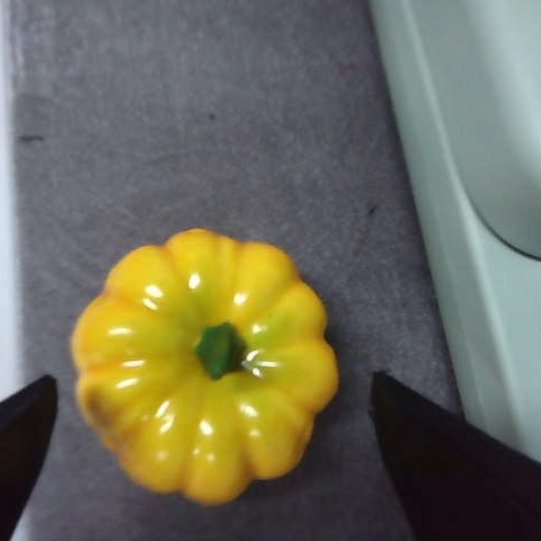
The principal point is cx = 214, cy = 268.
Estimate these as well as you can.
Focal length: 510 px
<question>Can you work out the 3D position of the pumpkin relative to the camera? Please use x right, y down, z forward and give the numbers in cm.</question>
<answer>(-0.2, 2.6, 13.9)</answer>
